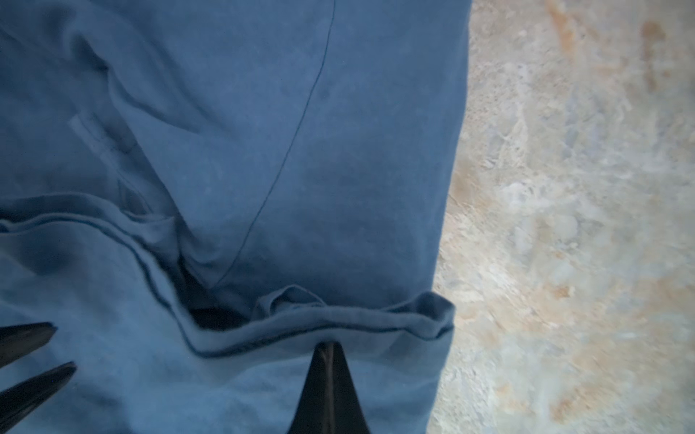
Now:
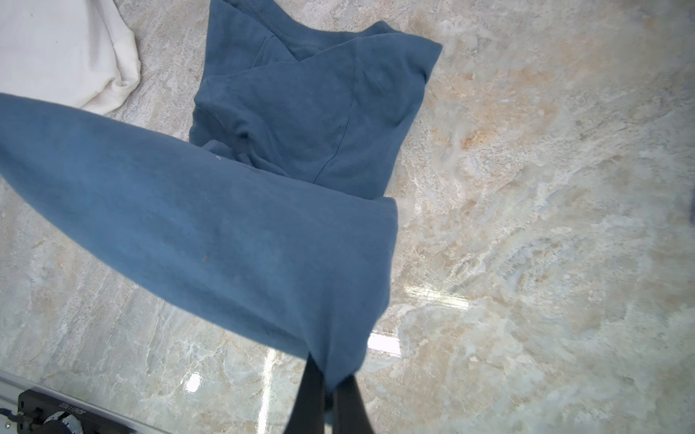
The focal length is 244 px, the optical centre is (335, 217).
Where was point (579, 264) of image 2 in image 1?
out of view
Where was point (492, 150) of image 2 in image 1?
[607, 422]
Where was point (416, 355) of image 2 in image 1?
out of view
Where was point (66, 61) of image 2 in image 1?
out of view
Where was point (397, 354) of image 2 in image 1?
out of view
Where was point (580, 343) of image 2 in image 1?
out of view
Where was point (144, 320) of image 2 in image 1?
out of view
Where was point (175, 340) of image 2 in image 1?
out of view
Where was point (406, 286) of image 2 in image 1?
out of view
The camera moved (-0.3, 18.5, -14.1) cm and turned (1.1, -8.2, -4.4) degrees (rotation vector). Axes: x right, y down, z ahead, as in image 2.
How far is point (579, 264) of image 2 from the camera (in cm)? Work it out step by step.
Match in image 1: out of view, so can't triangulate
Depth by eye ≈ 24.4 cm
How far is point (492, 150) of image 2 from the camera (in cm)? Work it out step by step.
Match in image 1: (607, 422)
Lens distortion: small, but non-square pixels can throw off triangulation
Depth by eye ≈ 25.2 cm
